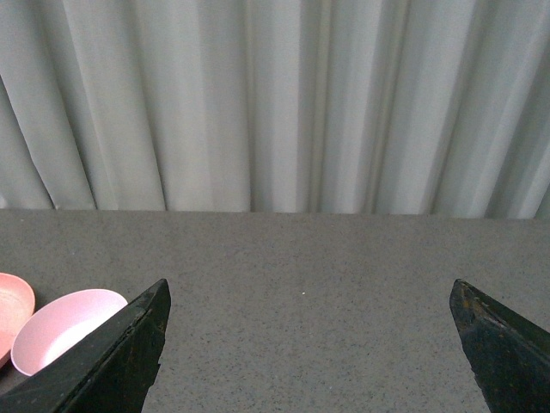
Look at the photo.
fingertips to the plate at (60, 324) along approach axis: 218 mm
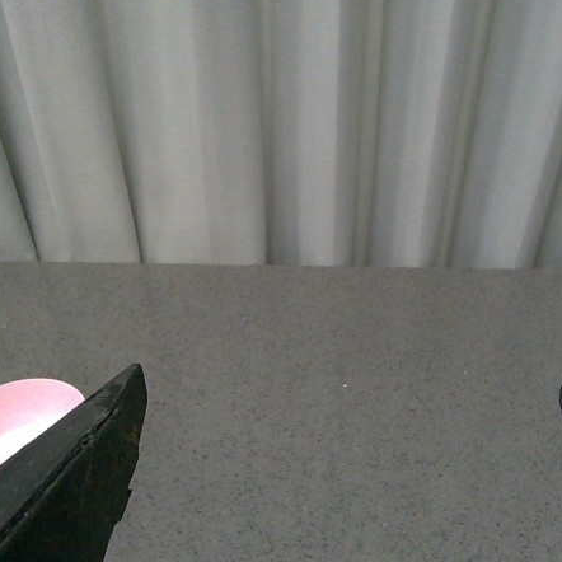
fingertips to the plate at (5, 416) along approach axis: 231 mm
